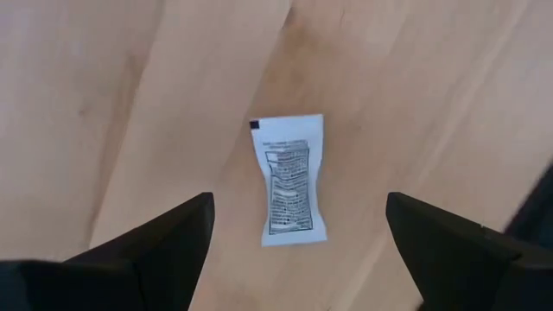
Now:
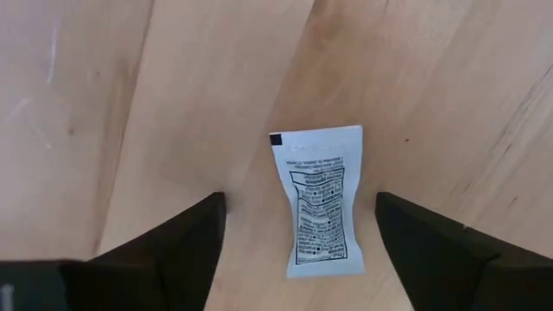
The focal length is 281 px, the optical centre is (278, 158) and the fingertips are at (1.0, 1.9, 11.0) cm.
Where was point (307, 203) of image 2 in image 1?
[279, 179]
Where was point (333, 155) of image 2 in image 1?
[300, 137]
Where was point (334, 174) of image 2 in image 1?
[301, 153]
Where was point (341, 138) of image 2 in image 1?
[306, 124]
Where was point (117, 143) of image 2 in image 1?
[121, 132]
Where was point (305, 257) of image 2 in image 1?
[277, 227]
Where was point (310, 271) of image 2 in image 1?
[282, 240]
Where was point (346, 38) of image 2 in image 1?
[311, 45]
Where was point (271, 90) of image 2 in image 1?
[252, 86]
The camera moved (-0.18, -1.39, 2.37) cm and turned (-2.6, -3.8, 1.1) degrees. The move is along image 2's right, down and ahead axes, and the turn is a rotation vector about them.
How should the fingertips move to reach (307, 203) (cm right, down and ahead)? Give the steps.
In image 1: (279, 179)
Lens distortion: small
Corrected for the turn = (279, 179) rotated by (2.6, 3.8, -1.1) degrees = (298, 166)
Disparity in y = 166 - 203 = -37 px
Pixels from centre = 166 - 158 = 8 px
Depth = (focal length * move down - pixels from centre * move ahead) / disparity = (281 * (-1.39) - 8 * 2.37) / (-37) = (-390.59 - 18.96) / (-37) = -409.55 / (-37) = 11.1 cm
Right of the camera = (x - centre x) * depth / focal length = (307 - 278) * 11.1 / 281 = 1.1 cm
Down from the camera = (y - centre y) * depth / focal length = (203 - 158) * 11.1 / 281 = 1.8 cm
Offset = (right, down, depth) - fingertips = (1.1, 1.8, 11.1) - (1.0, 1.9, 11.0) = (0.1, -0.1, 0.1) cm
Between the fingers? yes
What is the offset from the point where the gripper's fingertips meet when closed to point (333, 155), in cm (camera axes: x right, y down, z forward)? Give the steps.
In image 1: (300, 137)
Lens distortion: small
Corrected for the turn = (300, 137) rotated by (2.6, 3.8, -1.1) degrees = (318, 123)
Disparity in y = 123 - 155 = -32 px
Pixels from centre = 123 - 158 = -35 px
Depth = (focal length * move down - pixels from centre * move ahead) / disparity = (281 * (-1.39) - (-35) * 2.37) / (-32) = (-390.59 - (-82.95)) / (-32) = -307.64 / (-32) = 9.6 cm
Right of the camera = (x - centre x) * depth / focal length = (333 - 278) * 9.6 / 281 = 1.9 cm
Down from the camera = (y - centre y) * depth / focal length = (155 - 158) * 9.6 / 281 = -0.1 cm
Offset = (right, down, depth) - fingertips = (1.9, -0.1, 9.6) - (1.0, 1.9, 11.0) = (0.9, -2.0, -1.4) cm
Between the fingers? no
